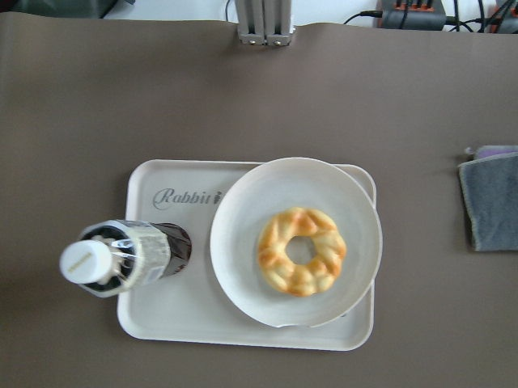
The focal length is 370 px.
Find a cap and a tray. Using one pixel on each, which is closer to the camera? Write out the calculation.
Cap: pixel (85, 262), depth ≈ 28.7 cm
Tray: pixel (186, 307), depth ≈ 46.3 cm
Comparison: 28.7 < 46.3
Closer: cap
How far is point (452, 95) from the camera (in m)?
0.471
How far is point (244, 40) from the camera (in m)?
0.485
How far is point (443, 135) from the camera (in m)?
0.466
